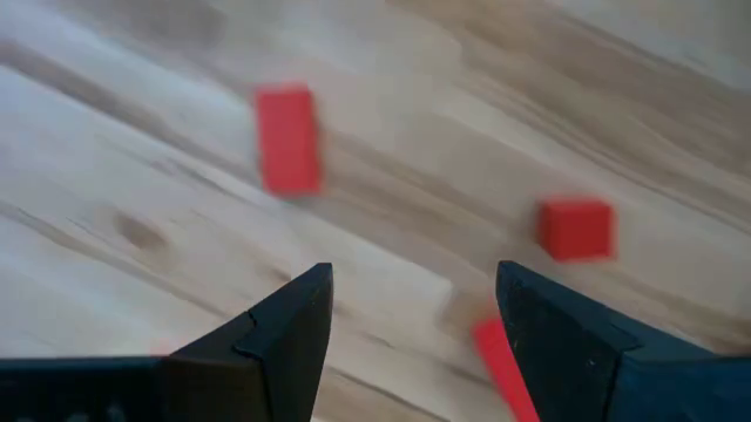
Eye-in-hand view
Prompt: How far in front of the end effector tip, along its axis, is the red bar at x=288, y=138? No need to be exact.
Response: 13 cm

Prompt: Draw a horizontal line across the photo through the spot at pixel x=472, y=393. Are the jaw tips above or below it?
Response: above

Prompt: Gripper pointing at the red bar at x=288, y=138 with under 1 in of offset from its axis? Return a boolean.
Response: false

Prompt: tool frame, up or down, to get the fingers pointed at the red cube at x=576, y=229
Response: down

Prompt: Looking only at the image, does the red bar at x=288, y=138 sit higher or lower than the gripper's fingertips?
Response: higher

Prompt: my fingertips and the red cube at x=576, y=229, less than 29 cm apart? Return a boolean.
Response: true

